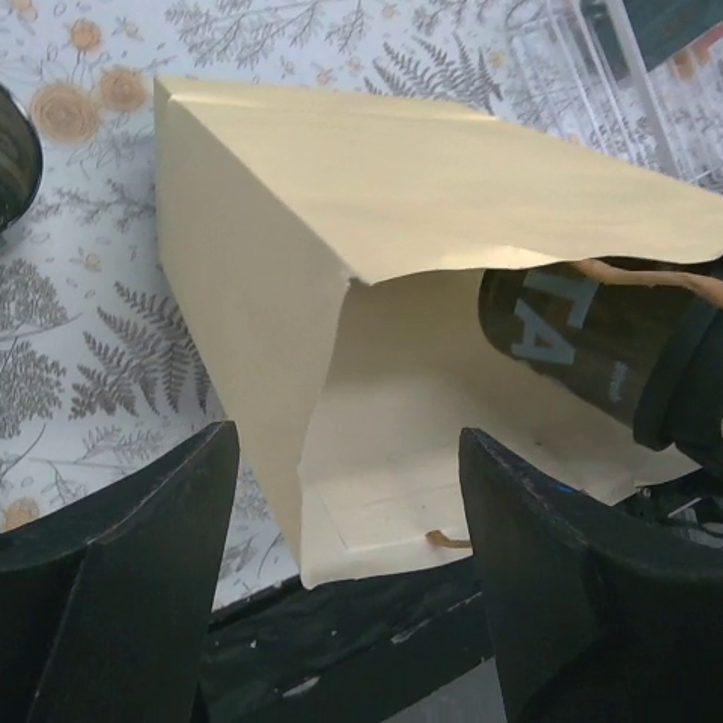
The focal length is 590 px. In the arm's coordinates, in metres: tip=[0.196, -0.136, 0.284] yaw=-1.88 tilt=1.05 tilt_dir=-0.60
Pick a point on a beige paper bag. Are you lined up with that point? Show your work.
Beige paper bag: at (335, 222)
Going straight down, the gripper lands at: (290, 435)
Gap right in the image ≈ 0.000 m
Gap up in the image ≈ 0.059 m
Image right, in the arm's axes = (cos(yaw), sin(yaw)) = (cos(-1.88), sin(-1.88)) = (-0.304, -0.953)
Image up, in the arm's axes = (-sin(yaw), cos(yaw)) = (0.953, -0.304)
Move = gap right × image right + gap up × image up = 0.000 × (-0.304, -0.953) + 0.059 × (0.953, -0.304) = (0.056, -0.018) m
Goal = tip + move = (0.196, -0.136) + (0.056, -0.018) = (0.252, -0.154) m
Length of the move = √(0.056² + (-0.018)²) = 0.059 m
Lined up (within 0.02 m)? 0.059 ≥ 0.02, so no
